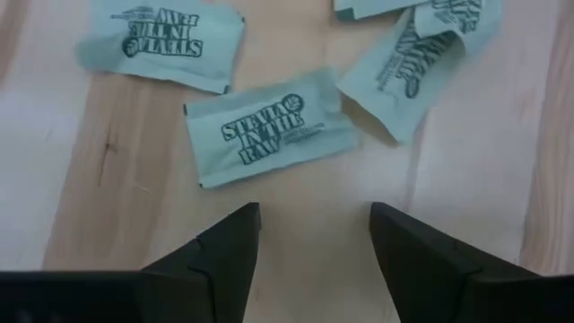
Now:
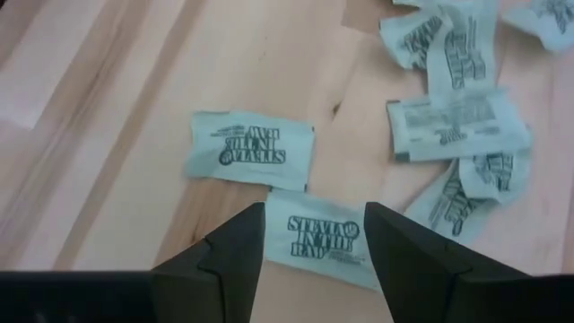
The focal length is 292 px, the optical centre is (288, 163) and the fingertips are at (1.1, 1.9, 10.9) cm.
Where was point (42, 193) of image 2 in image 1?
out of view
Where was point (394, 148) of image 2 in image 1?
[334, 5]
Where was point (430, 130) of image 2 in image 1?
out of view
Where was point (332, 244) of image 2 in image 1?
[280, 128]
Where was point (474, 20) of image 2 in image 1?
out of view
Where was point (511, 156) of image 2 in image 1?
out of view
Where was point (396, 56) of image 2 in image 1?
out of view
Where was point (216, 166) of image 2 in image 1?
[120, 58]
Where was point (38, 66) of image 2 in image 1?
out of view
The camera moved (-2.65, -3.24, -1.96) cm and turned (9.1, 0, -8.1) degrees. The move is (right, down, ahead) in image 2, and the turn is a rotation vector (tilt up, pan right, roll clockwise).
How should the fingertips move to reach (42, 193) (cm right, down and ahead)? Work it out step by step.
In image 1: out of view, so can't triangulate
Depth by eye ≈ 13.7 cm
Right of the camera ≈ -11.7 cm
Down from the camera ≈ 1.4 cm
Offset = (right, down, depth) - fingertips = (-11.7, 1.4, 13.7) - (1.1, 1.9, 10.9) = (-12.8, -0.5, 2.8) cm
Is that point where the fingertips would close? no
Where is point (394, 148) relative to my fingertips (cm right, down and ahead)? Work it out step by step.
In image 1: (334, 5)
Lens distortion: small
Without the rotation = (334, 5) rotated by (-9.1, 0, 8.1) degrees = (348, 68)
Parallax in y = 68 - 148 = -80 px
Pixels from centre = 68 - 163 = -95 px
Depth = (focal length × move down - pixels from centre × move ahead) / parallax = (292 × (-3.24) - (-95) × (-1.96)) / (-80) = (-946.08 - 186.2) / (-80) = -1132.28 / (-80) = 14.2 cm
Right of the camera = (x - centre x) × depth / focal length = (394 - 288) × 14.2 / 292 = 5.2 cm
Down from the camera = (y - centre y) × depth / focal length = (148 - 163) × 14.2 / 292 = -0.7 cm
Offset = (right, down, depth) - fingertips = (5.2, -0.7, 14.2) - (1.1, 1.9, 10.9) = (4.1, -2.6, 3.3) cm
Is that point where the fingertips would close? no
